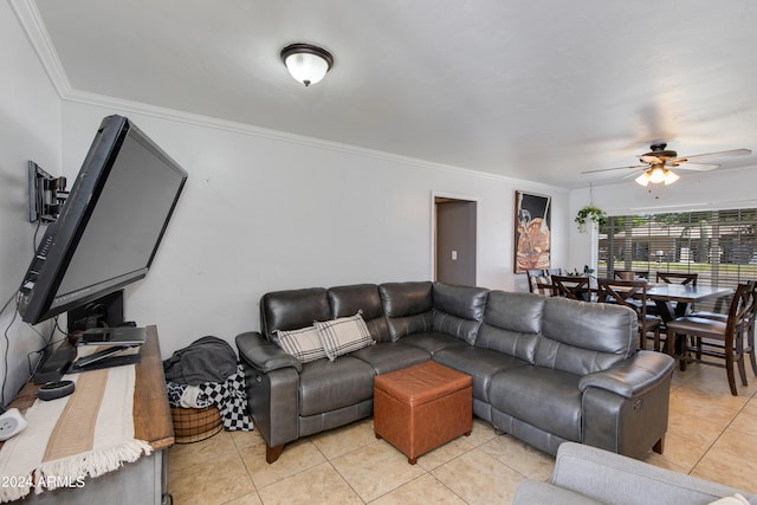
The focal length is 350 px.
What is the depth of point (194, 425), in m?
2.441
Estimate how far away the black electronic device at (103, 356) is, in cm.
167.8
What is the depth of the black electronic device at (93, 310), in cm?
236.9
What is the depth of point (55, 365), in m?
1.522
